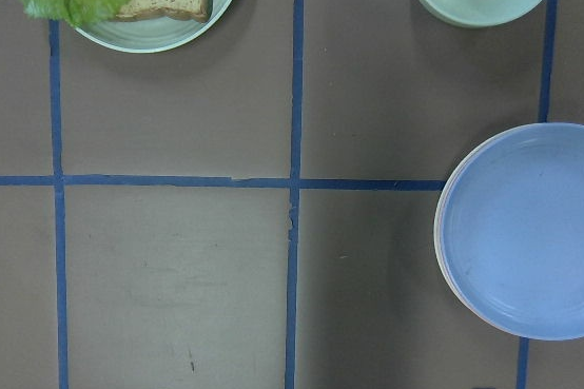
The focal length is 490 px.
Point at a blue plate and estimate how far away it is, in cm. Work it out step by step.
Position in the image: (530, 230)
Opposite edges: (523, 125), (523, 336)
Size in pixels = 336 - 125 = 211 px
True size: about 20.5 cm
Depth = focal length * true size / size in pixels = 490 * 20.5 / 211 = 47.6 cm
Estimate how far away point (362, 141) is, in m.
0.489
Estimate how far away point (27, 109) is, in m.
0.495
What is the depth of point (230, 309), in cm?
51.8
